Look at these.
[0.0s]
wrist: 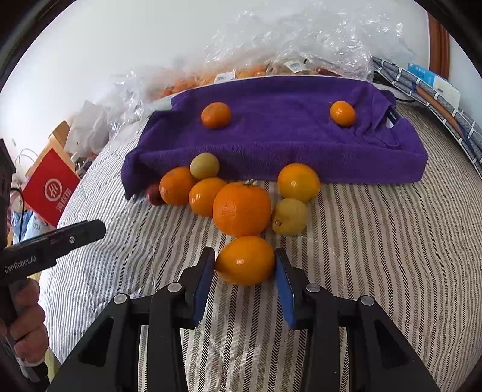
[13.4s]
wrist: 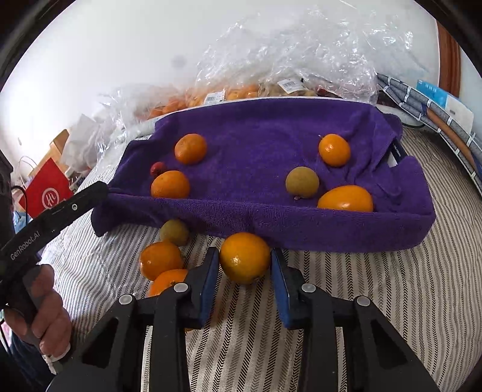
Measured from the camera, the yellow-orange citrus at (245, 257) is 106 mm away.
